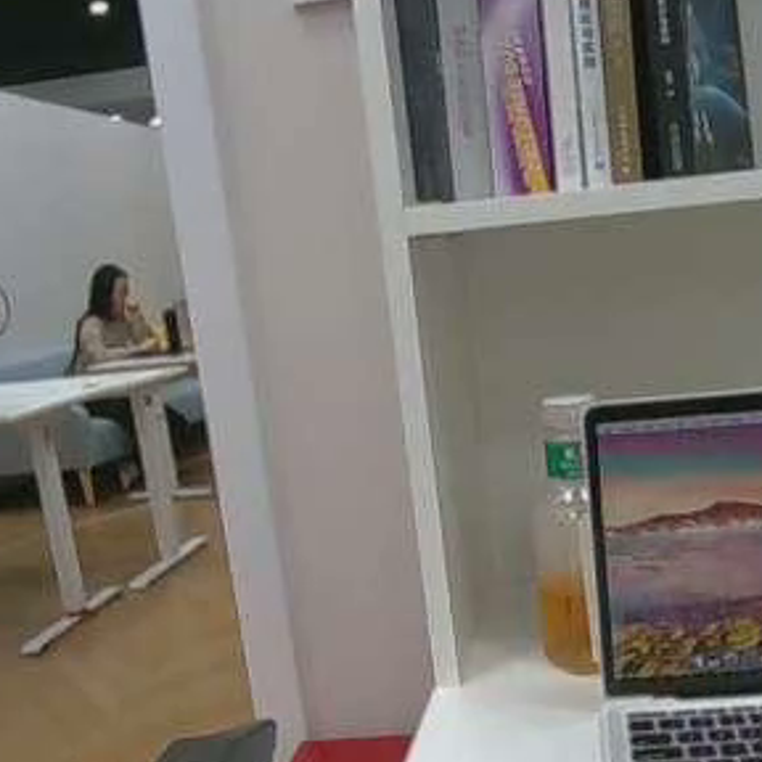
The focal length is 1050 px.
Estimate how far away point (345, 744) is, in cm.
106.5
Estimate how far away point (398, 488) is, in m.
1.002
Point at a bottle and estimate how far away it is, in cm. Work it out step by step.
Location: (564, 519)
Opposite edges: (562, 398), (567, 671)
Size in pixels = sqrt((567 - 562)^2 + (671 - 398)^2) = 273 px
Physical size: about 20.4 cm
Depth = focal length * physical size / size in pixels = 1050 * 20.4 / 273 = 78.5 cm
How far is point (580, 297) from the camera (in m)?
0.930
